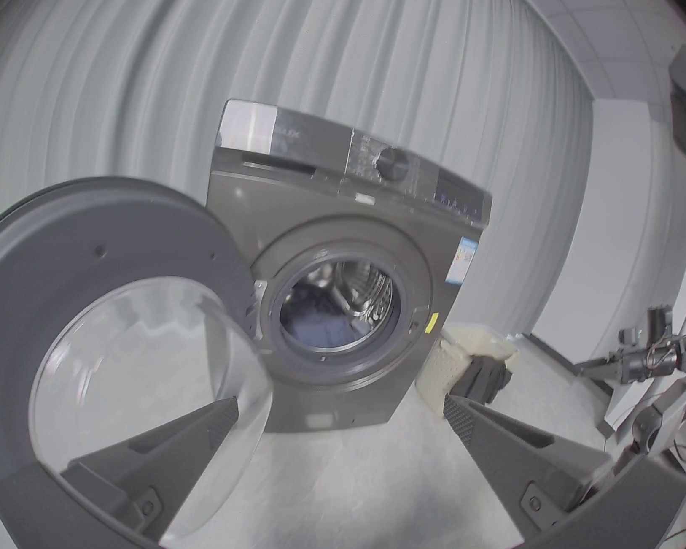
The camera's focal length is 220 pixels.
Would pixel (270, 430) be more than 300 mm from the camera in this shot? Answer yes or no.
Yes.
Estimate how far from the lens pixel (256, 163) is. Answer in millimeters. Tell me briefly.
It's 318 mm away.
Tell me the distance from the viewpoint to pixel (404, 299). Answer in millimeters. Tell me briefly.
The camera is 503 mm from pixel (404, 299).
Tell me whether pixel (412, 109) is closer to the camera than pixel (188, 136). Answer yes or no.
No.
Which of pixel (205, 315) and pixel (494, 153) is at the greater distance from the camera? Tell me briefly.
Pixel (494, 153) is further.
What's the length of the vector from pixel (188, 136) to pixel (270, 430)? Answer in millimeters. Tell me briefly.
About 1077 mm.
